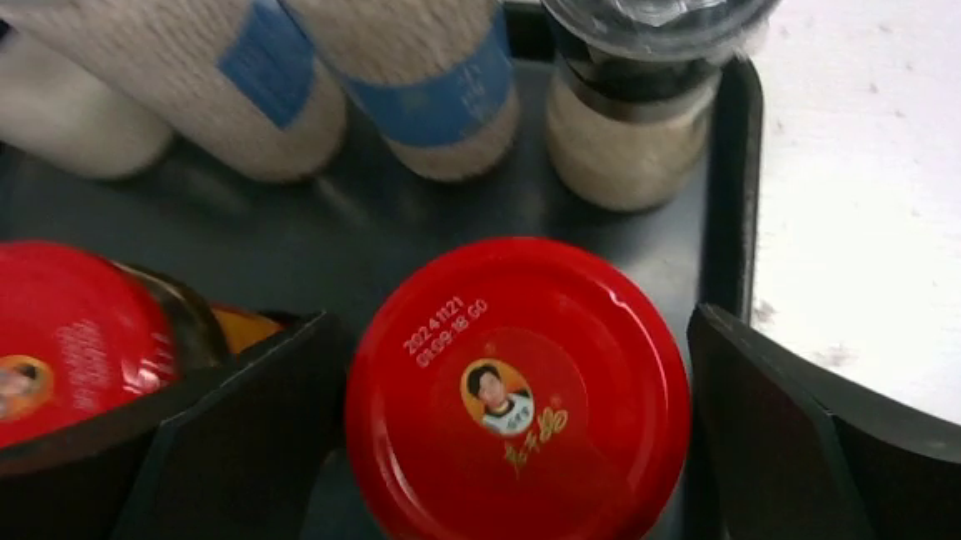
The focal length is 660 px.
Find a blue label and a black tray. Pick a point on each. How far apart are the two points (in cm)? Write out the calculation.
Blue label: at (435, 112), depth ~ 21.0 cm
Black tray: at (335, 240), depth ~ 27.4 cm
Difference in the image plane ~ 6.6 cm
Depth difference = 27.4 - 21.0 = 6.4 cm
Total distance = sqrt(difference in the image plane**2 + depth difference**2) = sqrt(6.6**2 + 6.4**2) = 9.2 cm
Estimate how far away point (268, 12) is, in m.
0.208
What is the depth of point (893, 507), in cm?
6.5
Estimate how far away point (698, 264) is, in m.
0.262
